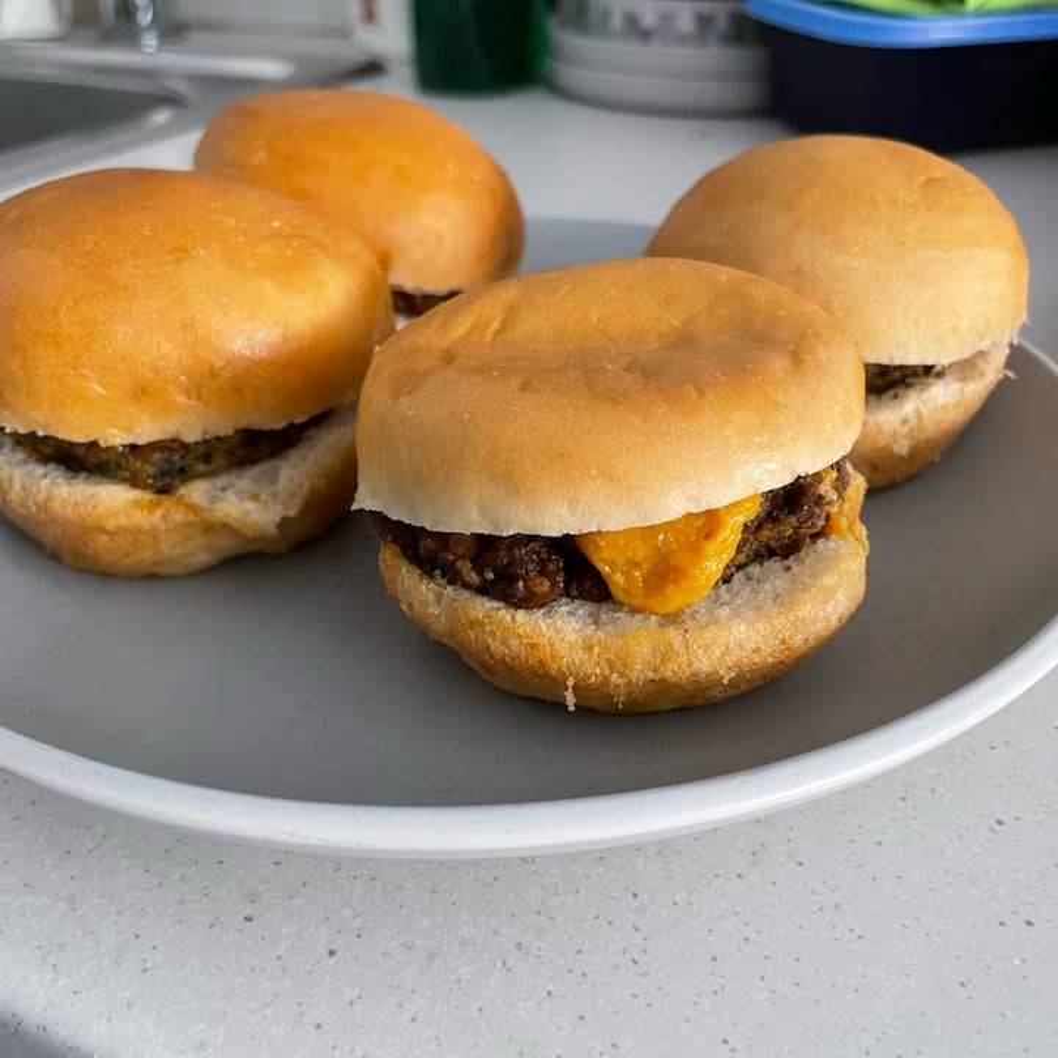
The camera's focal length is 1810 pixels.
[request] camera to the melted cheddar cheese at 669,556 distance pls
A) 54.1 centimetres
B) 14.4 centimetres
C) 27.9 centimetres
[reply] C
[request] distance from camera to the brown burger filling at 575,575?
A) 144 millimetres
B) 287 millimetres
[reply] B
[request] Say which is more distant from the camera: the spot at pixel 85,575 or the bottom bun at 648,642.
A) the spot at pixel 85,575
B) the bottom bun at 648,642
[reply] A
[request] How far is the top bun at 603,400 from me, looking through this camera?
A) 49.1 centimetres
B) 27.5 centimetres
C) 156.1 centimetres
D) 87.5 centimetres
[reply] B
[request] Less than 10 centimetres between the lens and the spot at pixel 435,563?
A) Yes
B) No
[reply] B
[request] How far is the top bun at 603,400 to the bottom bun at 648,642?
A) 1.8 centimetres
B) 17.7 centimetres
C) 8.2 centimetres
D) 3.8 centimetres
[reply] D
